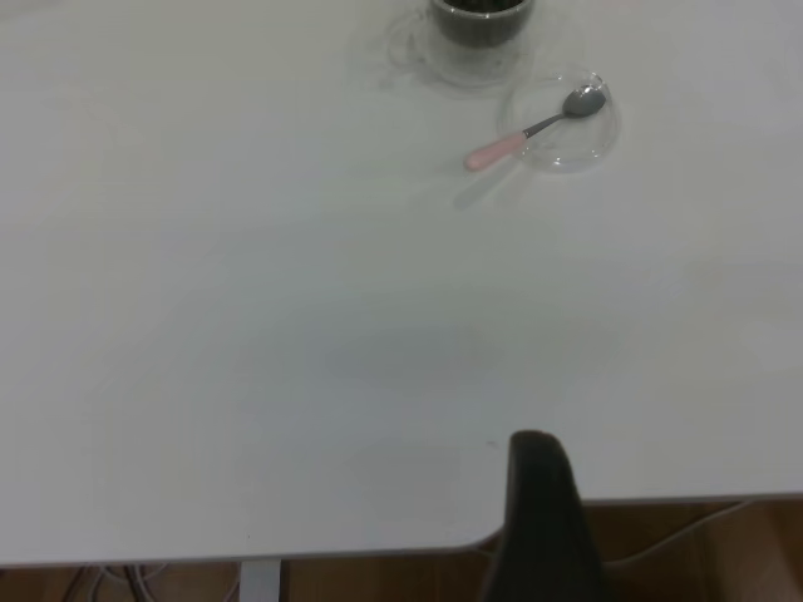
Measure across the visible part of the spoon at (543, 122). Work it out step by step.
Physical size ≈ 12.1 cm
Endpoints: (464, 162), (602, 93)
Size in the image = √((602 − 464)² + (162 − 93)²) = 154 px
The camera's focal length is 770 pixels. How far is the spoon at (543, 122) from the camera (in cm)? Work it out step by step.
Distance = focal length × physical size / size in the image = 770 × 12.1 / 154 = 60.5 cm
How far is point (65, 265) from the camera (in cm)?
53.0
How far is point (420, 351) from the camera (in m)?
0.499
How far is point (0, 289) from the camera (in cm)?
52.3
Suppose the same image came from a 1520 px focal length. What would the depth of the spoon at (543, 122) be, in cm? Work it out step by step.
Distance = focal length × physical size / size in the image = 1520 × 12.1 / 154 = 119.4 cm
